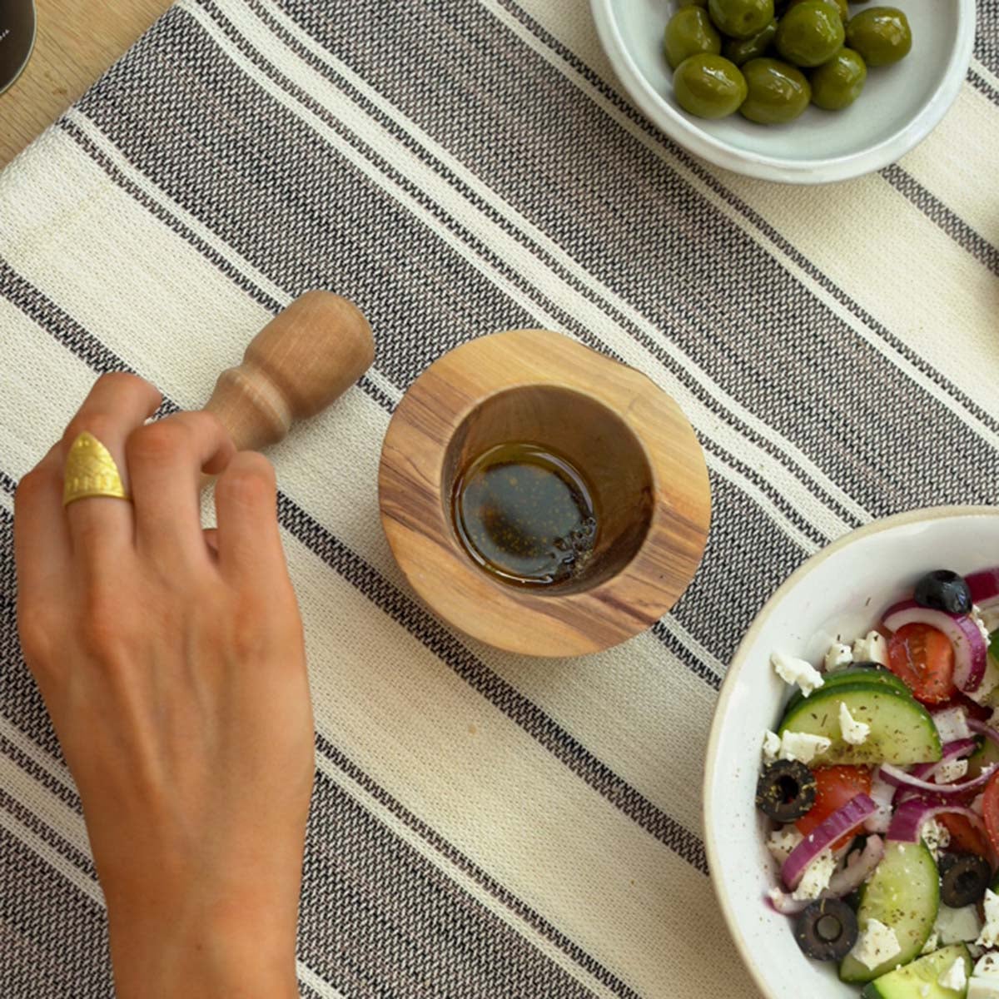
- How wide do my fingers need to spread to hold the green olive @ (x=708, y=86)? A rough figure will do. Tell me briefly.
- Roughly 2 centimeters.
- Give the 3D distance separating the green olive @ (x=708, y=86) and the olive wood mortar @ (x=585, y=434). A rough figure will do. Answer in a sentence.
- It's about 11 centimeters.
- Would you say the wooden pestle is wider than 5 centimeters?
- no
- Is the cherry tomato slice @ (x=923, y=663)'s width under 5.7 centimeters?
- yes
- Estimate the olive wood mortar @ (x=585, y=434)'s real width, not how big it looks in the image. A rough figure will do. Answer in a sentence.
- I'd put it at 9 centimeters.
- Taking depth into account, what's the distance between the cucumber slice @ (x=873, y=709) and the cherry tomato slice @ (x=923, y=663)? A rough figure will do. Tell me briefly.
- Just about 3 centimeters.
